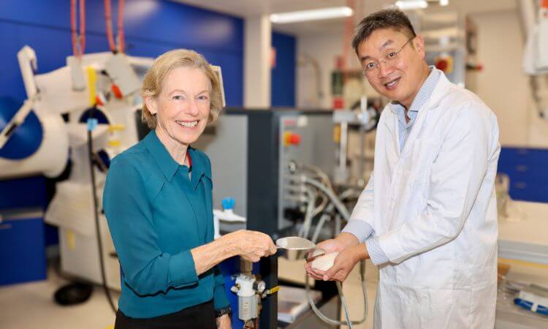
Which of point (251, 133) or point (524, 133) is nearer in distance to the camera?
point (251, 133)

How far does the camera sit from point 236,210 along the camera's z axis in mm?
1822

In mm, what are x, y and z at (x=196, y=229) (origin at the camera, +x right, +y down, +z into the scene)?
(-191, 160, 1142)

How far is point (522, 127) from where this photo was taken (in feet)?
20.8

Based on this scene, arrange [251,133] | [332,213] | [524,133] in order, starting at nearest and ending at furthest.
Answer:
1. [251,133]
2. [332,213]
3. [524,133]

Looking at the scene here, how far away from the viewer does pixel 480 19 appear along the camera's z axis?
657 centimetres

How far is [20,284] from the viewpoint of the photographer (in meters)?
3.46

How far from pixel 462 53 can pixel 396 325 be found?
2425 mm

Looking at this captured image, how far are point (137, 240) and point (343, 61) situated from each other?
637 centimetres

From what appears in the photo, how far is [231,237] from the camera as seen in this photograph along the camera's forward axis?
43.2 inches

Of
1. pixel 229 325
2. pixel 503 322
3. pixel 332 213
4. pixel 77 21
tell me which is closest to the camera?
pixel 229 325

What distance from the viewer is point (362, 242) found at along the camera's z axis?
56.7 inches

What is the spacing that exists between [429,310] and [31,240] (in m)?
3.16

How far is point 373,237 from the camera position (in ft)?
4.50

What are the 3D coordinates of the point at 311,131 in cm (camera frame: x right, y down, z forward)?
(20, -18, 243)

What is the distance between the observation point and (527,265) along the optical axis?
1908 millimetres

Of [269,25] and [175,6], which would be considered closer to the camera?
[175,6]

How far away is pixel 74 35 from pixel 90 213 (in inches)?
69.3

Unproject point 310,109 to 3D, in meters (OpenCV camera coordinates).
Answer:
(0.19, -0.29, 2.41)

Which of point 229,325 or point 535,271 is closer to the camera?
point 229,325

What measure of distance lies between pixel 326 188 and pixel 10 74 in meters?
2.86

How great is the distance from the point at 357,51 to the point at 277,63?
6.71 metres

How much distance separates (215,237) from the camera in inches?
58.9
